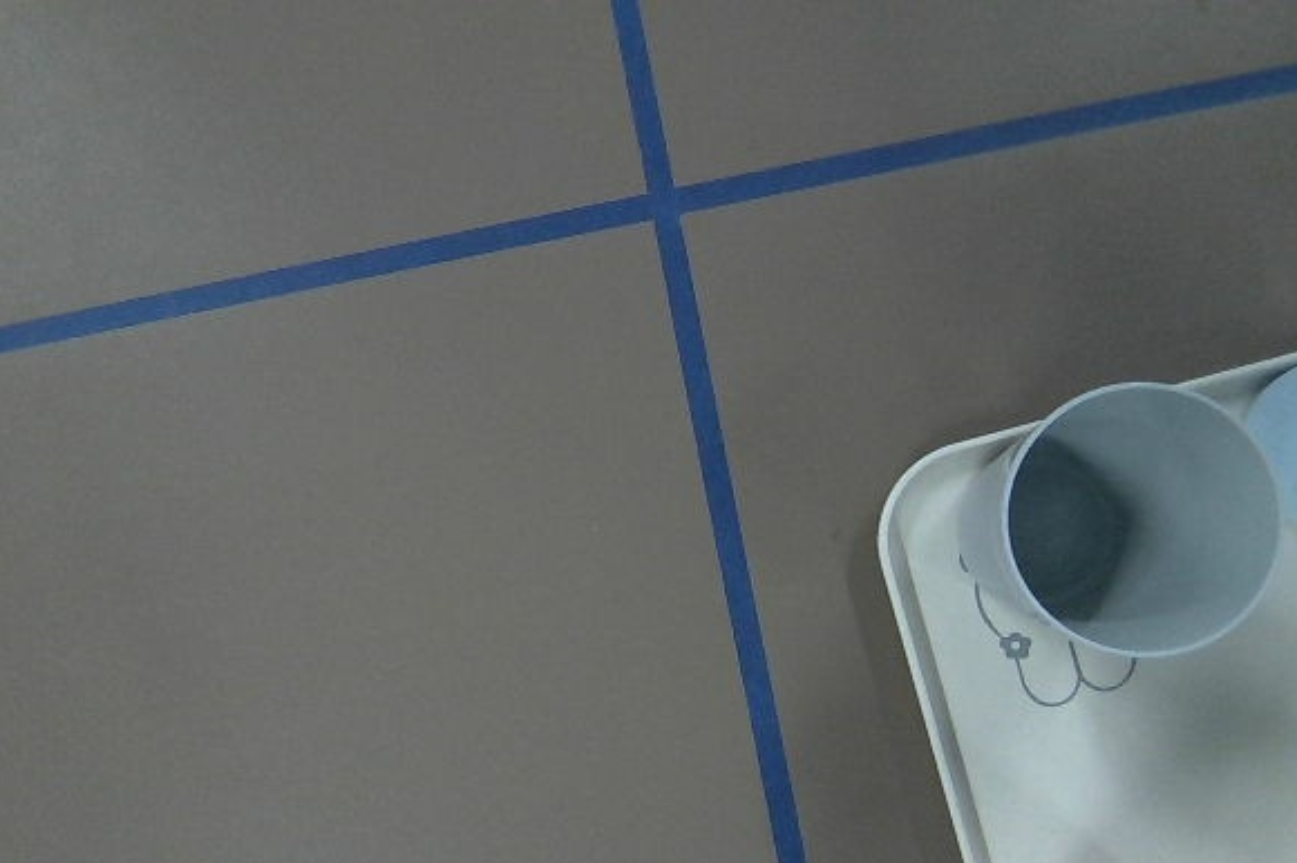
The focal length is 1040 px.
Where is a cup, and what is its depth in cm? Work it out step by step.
Position in the image: (1123, 524)
Endpoints: (1063, 631), (1198, 397)
Span in pixels = sqrt((1198 - 1063)**2 + (631 - 397)**2) = 270 px
Real span ~ 8.8 cm
Distance = focal length * real span / span in pixels = 1040 * 8.8 / 270 = 33.9 cm
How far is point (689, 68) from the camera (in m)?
0.384
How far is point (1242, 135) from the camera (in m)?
0.374
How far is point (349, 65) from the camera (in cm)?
38.9
